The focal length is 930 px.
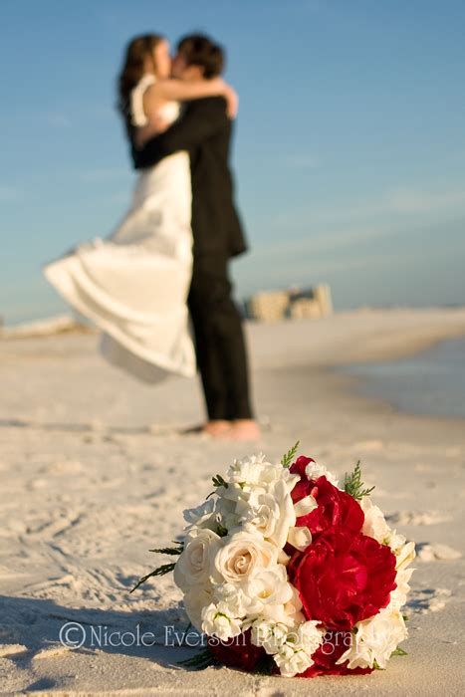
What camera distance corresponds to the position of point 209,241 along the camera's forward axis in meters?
5.96

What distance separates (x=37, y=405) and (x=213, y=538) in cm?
724

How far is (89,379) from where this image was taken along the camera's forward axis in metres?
12.0

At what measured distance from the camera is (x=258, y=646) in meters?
1.84

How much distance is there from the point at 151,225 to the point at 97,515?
2.90 metres

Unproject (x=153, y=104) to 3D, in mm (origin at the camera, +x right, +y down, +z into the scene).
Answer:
(-514, -1596, 6059)

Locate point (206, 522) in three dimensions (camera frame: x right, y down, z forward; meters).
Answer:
(-0.05, 0.35, 1.88)

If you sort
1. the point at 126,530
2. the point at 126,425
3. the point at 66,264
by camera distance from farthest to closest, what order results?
the point at 126,425 → the point at 66,264 → the point at 126,530

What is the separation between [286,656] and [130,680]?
1.01ft

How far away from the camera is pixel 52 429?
6684 mm

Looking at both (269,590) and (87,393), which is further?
(87,393)

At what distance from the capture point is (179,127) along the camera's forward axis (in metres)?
5.90

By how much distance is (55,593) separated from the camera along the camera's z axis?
8.10ft

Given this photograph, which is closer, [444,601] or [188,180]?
[444,601]

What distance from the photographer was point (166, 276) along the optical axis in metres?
5.94

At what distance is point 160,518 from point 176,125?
3.17 m

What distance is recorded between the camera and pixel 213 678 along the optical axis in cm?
183

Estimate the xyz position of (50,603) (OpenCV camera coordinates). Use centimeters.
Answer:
(-46, 65, 236)

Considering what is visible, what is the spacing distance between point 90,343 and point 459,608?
18124 millimetres

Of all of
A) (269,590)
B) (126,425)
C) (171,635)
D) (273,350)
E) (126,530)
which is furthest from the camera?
(273,350)

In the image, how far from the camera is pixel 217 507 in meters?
1.89

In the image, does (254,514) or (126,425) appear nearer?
(254,514)

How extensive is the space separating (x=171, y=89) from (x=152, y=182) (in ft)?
2.04
